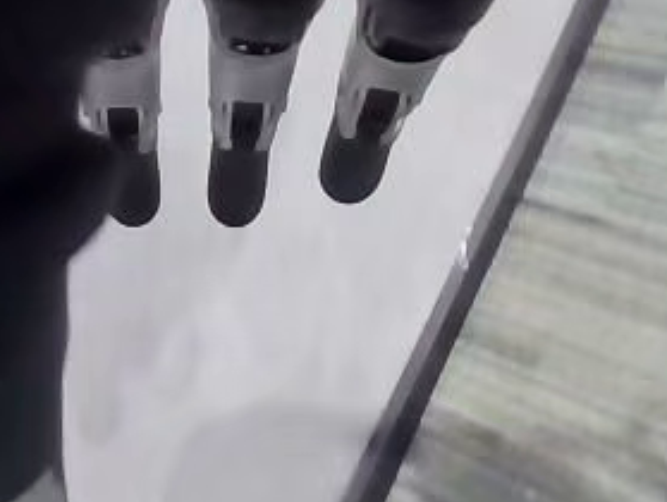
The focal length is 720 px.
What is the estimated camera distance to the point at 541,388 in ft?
1.999

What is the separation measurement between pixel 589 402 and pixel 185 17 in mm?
439

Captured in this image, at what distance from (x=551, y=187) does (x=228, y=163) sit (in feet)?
1.710

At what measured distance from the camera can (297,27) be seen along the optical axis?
0.403 ft

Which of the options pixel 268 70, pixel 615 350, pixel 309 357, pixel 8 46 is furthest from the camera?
pixel 615 350

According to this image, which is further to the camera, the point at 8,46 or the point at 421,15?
the point at 421,15

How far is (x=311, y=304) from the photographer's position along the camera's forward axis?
0.462 metres

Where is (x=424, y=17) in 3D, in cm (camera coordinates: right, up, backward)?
(1.2, 3.2, -11.3)

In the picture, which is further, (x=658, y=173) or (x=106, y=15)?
(x=658, y=173)

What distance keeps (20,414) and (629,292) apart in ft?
1.981

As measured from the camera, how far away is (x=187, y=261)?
0.344 metres

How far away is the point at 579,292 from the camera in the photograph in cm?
62.0

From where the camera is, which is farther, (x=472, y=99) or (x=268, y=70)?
(x=472, y=99)

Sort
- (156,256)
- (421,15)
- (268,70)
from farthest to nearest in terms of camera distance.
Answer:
(156,256) > (268,70) > (421,15)

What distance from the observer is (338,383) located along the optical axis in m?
0.542

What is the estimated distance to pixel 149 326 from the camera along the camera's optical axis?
0.333 metres

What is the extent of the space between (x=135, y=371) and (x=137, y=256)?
5.9 centimetres

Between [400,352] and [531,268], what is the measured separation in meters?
0.122

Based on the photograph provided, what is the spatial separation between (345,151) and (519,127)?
1.713 ft

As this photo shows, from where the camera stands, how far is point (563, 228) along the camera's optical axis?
0.639 m

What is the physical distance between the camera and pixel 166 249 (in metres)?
0.328

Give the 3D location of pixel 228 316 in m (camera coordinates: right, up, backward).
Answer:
(-0.056, -0.034, -0.387)

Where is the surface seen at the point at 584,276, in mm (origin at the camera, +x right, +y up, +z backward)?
(189, -23, -621)
